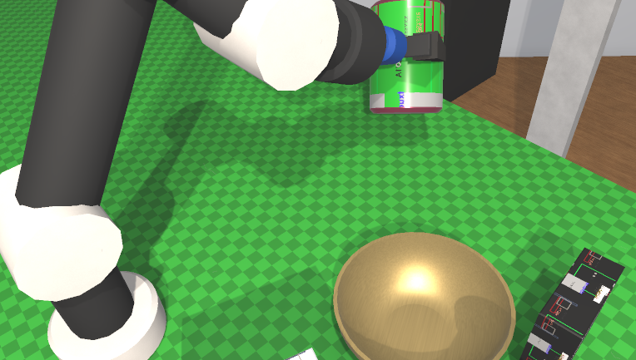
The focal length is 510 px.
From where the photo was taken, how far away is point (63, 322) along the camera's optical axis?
404 millimetres

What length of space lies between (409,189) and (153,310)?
0.931 feet

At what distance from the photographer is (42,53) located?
32.60 inches

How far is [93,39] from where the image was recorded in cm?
27.7

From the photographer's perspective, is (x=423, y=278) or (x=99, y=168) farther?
(x=423, y=278)

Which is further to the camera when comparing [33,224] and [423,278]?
[423,278]

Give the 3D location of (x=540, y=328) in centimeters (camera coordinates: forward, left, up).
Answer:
(34.1, -14.9, -9.9)

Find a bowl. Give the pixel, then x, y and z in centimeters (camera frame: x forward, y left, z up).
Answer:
(424, 308), at (43.2, -9.0, -10.9)

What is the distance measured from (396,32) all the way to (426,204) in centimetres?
18.9

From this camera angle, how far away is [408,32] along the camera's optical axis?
18.99 inches

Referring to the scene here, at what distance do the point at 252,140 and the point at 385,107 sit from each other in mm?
193

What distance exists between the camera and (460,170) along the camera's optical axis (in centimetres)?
56.4

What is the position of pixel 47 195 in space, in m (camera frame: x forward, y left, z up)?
(0.307, 0.165, -0.010)

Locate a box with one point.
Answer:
(568, 316)

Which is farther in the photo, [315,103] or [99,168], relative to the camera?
[315,103]

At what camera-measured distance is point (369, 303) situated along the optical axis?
0.430 metres

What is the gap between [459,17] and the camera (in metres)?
1.992

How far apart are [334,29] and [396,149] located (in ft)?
0.937

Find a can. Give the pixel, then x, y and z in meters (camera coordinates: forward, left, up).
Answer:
(409, 76), at (0.487, -0.087, 0.100)

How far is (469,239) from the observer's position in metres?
0.490
